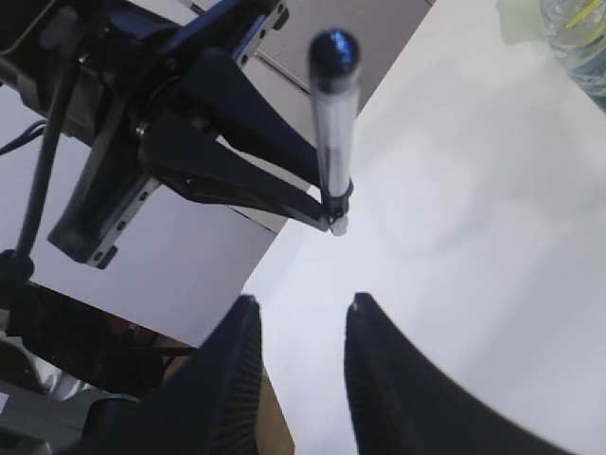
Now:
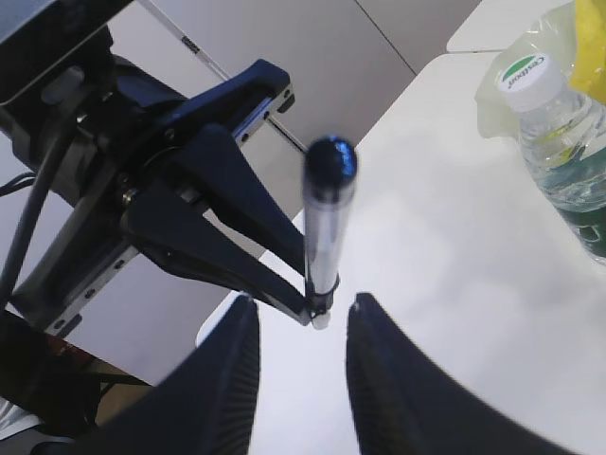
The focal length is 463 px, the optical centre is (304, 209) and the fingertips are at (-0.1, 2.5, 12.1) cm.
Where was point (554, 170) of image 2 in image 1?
[586, 52]
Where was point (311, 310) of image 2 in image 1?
[328, 215]
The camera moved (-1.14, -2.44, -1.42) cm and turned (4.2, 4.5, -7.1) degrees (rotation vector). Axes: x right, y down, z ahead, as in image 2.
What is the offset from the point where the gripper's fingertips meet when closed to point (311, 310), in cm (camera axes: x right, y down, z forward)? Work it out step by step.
Same point in image 1: (328, 215)
Lens distortion: small
With the camera's turn undone = (328, 215) rotated by (-4.2, -4.5, 7.1) degrees = (289, 250)
Disparity in y = 250 - 310 = -60 px
Pixels from centre = 250 - 209 = 41 px
Depth = (focal length * move down - pixels from centre * move ahead) / disparity = (463 * (-2.44) - 41 * (-1.42)) / (-60) = (-1129.72 - (-58.22)) / (-60) = -1071.5 / (-60) = 17.9 cm
Right of the camera = (x - centre x) * depth / focal length = (311 - 304) * 17.9 / 463 = 0.3 cm
Down from the camera = (y - centre y) * depth / focal length = (310 - 209) * 17.9 / 463 = 3.9 cm
Offset = (right, down, depth) - fingertips = (0.3, 3.9, 17.9) - (-0.1, 2.5, 12.1) = (0.4, 1.4, 5.8) cm
Between the fingers? no
